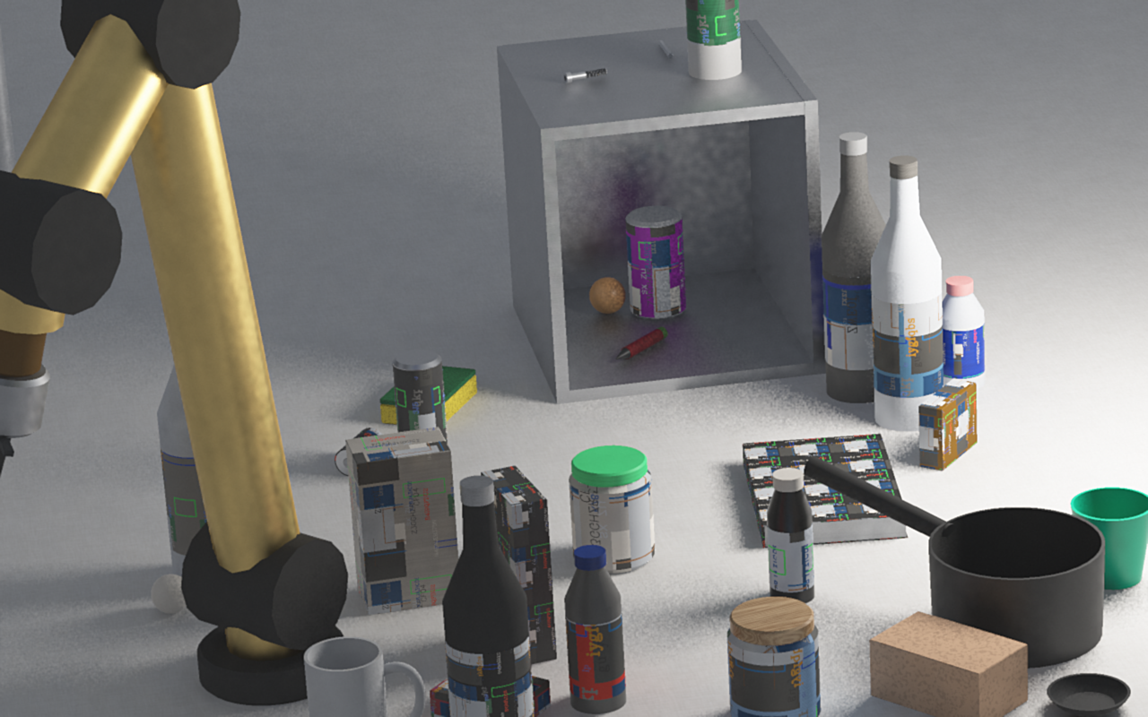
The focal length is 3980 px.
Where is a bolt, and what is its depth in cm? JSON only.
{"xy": [583, 74], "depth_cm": 450.4}
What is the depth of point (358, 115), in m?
5.488
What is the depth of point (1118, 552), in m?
3.924
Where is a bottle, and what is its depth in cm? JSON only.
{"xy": [595, 635], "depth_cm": 372.4}
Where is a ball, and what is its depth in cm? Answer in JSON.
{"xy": [168, 594], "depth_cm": 399.0}
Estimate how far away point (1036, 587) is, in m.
3.761
